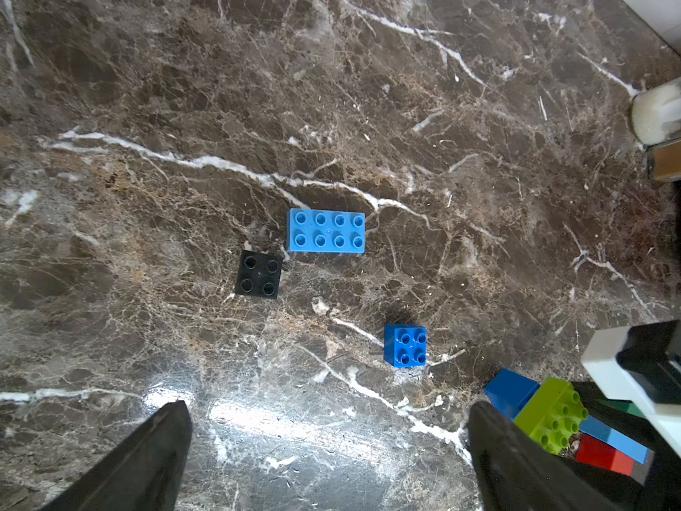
the surface at (324, 53)/the surface at (128, 245) farther from lens = The surface at (324, 53)
3D distance between the surface at (324, 53) and the surface at (128, 245) = 8.7 in
measured depth of the surface at (215, 255) = 8.7 in
estimated depth of the surface at (291, 337) = 9.5 in
shallower of the surface at (291, 366) and the surface at (560, 168) = The surface at (291, 366)
straight-line distance the surface at (606, 63) to the surface at (291, 337) = 19.4 in
